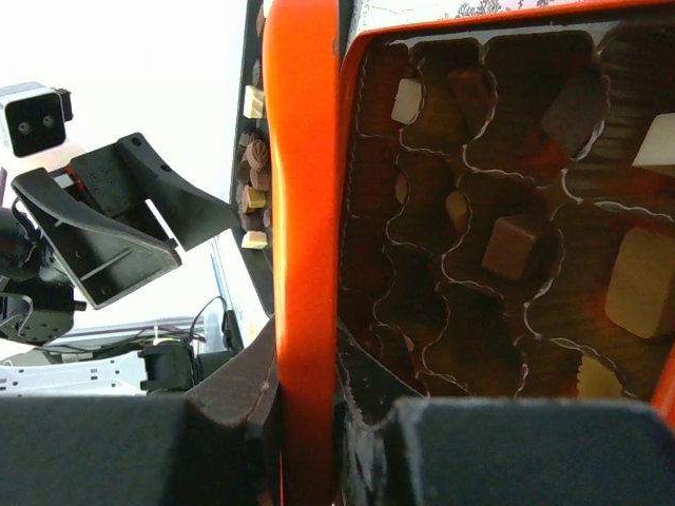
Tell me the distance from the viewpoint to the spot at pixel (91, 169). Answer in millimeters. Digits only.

327

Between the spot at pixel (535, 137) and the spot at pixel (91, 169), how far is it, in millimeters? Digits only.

299

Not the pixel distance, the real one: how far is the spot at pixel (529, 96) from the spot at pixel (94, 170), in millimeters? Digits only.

297

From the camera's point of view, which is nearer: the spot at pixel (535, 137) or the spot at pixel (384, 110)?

spot at pixel (535, 137)

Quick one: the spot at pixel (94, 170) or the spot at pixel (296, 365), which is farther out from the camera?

spot at pixel (94, 170)

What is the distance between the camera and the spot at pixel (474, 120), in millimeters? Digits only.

205

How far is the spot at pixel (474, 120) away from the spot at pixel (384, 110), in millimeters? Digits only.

51

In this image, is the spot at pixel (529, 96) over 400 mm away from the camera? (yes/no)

No

